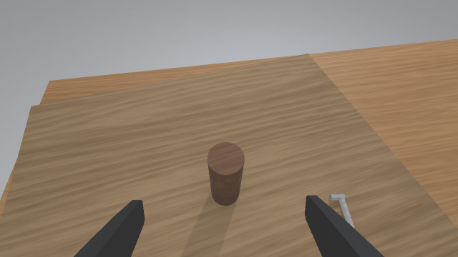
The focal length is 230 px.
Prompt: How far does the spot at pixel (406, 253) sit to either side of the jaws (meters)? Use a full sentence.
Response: With respect to the gripper tips, the lateral displacement of the spot at pixel (406, 253) is 0.162 metres right.

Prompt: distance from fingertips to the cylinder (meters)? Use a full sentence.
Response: The gap from the gripper tips to the cylinder is around 0.056 metres.

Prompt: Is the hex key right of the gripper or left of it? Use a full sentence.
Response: The hex key is positioned to the gripper's right.

